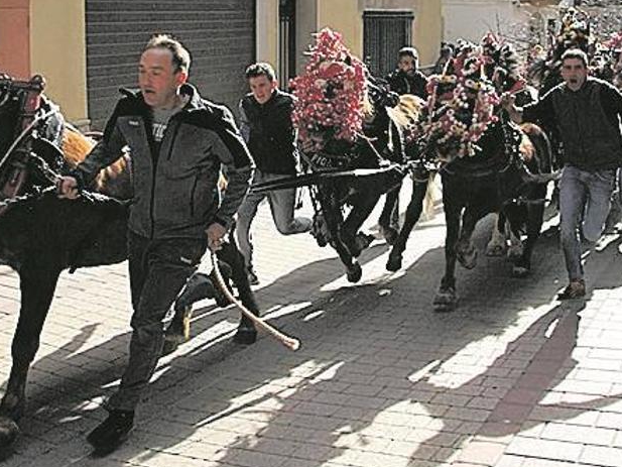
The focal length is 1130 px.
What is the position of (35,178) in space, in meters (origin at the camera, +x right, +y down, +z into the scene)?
(-1.40, -0.28, 5.70)

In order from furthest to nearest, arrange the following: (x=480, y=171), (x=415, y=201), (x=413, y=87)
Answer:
(x=413, y=87)
(x=415, y=201)
(x=480, y=171)

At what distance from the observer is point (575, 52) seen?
8.63 metres

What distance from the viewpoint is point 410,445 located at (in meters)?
5.70

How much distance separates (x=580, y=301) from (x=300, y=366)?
2673 millimetres

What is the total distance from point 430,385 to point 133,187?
210 cm

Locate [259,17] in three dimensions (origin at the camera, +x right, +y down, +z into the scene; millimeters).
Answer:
(-791, -3318, 17299)

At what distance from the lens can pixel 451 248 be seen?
859 centimetres

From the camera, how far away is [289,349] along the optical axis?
737 cm

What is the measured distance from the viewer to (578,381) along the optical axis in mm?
6646

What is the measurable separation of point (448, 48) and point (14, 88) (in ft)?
29.9

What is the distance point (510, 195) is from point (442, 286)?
3.13 feet

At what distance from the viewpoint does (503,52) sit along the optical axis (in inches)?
363

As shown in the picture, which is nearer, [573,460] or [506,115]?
[573,460]

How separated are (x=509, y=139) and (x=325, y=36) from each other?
1.61 m

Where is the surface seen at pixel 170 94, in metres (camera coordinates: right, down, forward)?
(-0.70, -0.70, 5.62)

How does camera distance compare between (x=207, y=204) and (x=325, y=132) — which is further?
(x=325, y=132)

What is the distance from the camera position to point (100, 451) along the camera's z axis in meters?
5.55

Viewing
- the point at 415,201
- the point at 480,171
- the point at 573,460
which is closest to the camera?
the point at 573,460

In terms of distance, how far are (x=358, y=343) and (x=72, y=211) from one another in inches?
95.1

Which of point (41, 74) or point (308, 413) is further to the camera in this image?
point (41, 74)

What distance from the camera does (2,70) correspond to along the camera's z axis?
11364mm

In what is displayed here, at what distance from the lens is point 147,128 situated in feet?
18.8
